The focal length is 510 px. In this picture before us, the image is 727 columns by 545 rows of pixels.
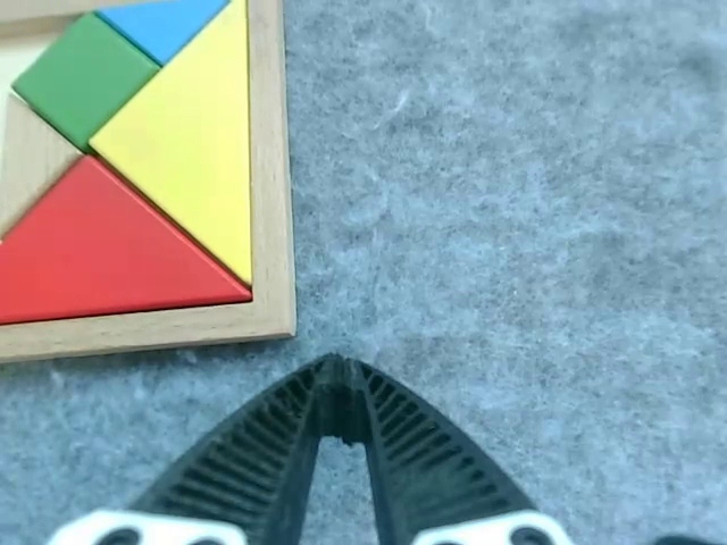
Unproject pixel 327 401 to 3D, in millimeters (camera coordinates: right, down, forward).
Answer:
(-11, 28, 114)

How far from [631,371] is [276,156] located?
113 mm

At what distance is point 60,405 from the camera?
142mm

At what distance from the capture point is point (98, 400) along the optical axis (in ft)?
0.464

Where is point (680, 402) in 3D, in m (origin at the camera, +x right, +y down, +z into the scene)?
(0.078, 0.034, 0.133)

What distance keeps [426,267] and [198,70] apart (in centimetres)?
9.0

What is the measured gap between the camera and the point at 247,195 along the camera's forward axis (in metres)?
0.144

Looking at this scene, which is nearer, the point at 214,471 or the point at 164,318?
the point at 214,471

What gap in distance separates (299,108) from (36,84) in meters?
0.079

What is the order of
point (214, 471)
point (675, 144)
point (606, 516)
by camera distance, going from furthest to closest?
point (675, 144) → point (606, 516) → point (214, 471)

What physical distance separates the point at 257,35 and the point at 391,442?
0.413 ft

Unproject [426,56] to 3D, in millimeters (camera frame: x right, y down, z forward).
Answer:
(15, -68, 161)

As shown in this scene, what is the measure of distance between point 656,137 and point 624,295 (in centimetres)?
4.8

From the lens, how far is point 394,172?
0.152 m

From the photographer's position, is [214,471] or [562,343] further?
[562,343]

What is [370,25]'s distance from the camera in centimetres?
16.4

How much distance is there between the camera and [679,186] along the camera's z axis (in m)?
0.146

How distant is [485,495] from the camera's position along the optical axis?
0.085 m

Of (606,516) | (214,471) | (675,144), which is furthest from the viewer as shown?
(675,144)

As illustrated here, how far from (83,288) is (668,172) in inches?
6.55

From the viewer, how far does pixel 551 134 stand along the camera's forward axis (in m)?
0.152

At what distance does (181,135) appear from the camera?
14.9 cm

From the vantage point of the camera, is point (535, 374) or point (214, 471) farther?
point (535, 374)
